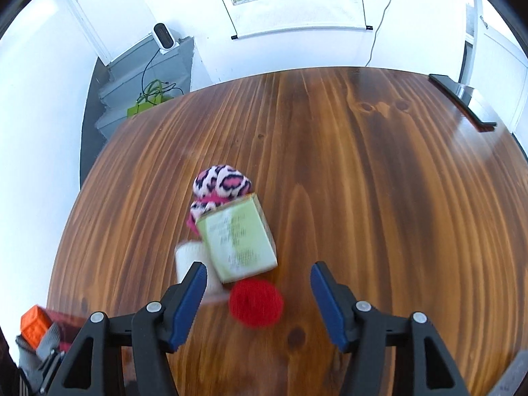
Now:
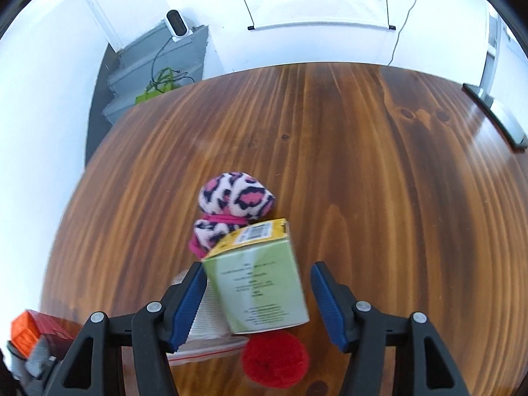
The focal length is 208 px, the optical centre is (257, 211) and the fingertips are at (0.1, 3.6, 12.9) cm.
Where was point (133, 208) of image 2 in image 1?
[137, 203]
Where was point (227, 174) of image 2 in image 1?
[214, 166]
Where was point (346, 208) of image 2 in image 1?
[309, 185]
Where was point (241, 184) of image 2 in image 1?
[224, 172]
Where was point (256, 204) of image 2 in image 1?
[236, 186]
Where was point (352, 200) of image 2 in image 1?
[314, 179]
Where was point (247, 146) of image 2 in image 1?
[230, 146]
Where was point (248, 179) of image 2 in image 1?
[229, 169]
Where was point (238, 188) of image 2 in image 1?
[222, 176]
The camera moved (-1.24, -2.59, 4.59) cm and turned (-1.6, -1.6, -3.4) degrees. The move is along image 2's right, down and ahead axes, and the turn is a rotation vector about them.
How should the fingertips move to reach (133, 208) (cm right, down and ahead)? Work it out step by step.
Same point in image 1: (137, 203)
Lens distortion: too large to triangulate
Depth by eye ≈ 23.2 cm
Right of the camera ≈ -15.9 cm
Down from the camera ≈ -0.4 cm
Offset = (right, down, depth) − fingertips = (-15.9, -0.4, 23.2) − (0.1, 3.6, 12.9) = (-16.0, -4.0, 10.3) cm
Between the fingers? no
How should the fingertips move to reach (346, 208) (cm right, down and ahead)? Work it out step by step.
Same point in image 1: (309, 185)
Lens distortion: too large to triangulate
Depth by eye ≈ 15.8 cm
Right of the camera ≈ 7.3 cm
Down from the camera ≈ -0.3 cm
Offset = (right, down, depth) − fingertips = (7.3, -0.3, 15.8) − (0.1, 3.6, 12.9) = (7.2, -3.9, 2.9) cm
Between the fingers? no
